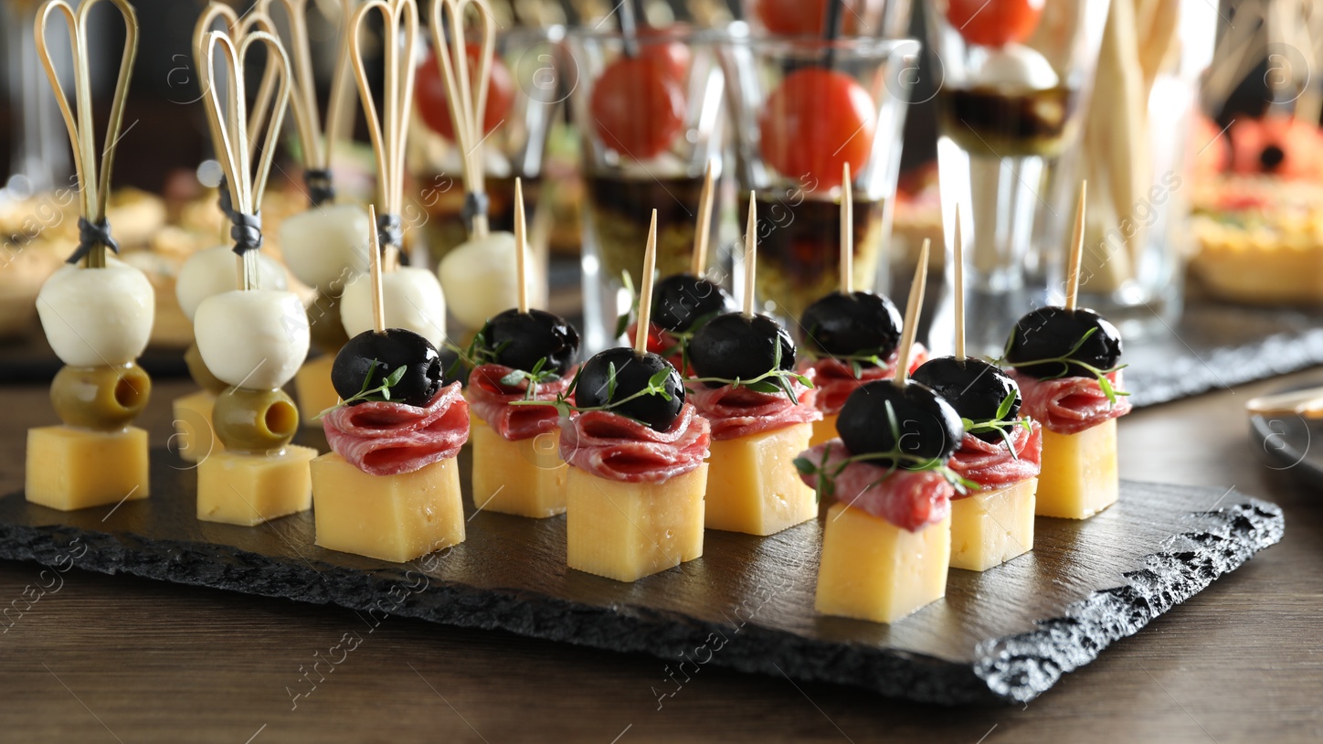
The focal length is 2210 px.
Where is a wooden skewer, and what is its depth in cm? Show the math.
Location: (959, 287)
Edge pixels: (957, 202), (959, 360)
Apparent span = √((959 − 957)² + (360 − 202)²) = 158 px
Physical span ≈ 2.5 cm
Distance from the camera = focal length × physical span / apparent span = 2210 × 2.5 / 158 = 35.0 cm
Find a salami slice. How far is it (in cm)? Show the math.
Location: (883, 488)
Edge pixels: (800, 458), (947, 512)
Apparent span = √((947 − 800)² + (512 − 458)²) = 157 px
Physical span ≈ 2.3 cm
Distance from the camera = focal length × physical span / apparent span = 2210 × 2.3 / 157 = 32.4 cm
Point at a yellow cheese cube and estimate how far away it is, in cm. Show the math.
Location: (386, 509)
Edge pixels: (314, 503), (465, 517)
Apparent span = √((465 − 314)² + (517 − 503)²) = 152 px
Physical span ≈ 2.4 cm
Distance from the camera = focal length × physical span / apparent span = 2210 × 2.4 / 152 = 34.9 cm
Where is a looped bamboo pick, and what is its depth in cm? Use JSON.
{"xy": [391, 105], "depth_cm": 38.9}
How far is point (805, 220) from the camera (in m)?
0.46
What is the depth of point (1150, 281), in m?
0.56
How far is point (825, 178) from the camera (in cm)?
46.0
